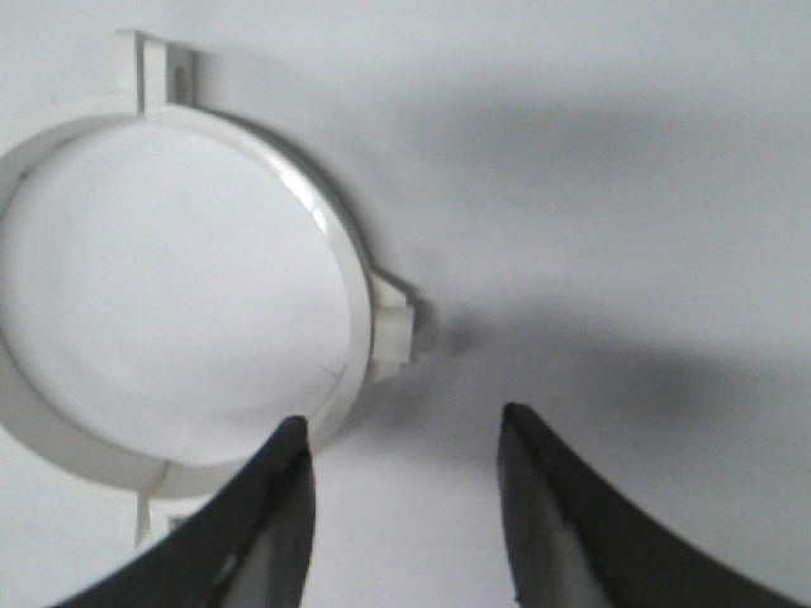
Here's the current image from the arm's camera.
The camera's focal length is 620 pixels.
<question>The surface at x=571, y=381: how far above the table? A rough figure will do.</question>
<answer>It's 0.00 meters up.</answer>
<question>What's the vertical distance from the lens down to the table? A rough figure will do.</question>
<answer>It's 0.18 meters up.</answer>
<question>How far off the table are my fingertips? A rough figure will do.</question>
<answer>I'd estimate 0.08 meters.</answer>
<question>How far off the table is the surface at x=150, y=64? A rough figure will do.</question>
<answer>Its height is 0.02 meters.</answer>
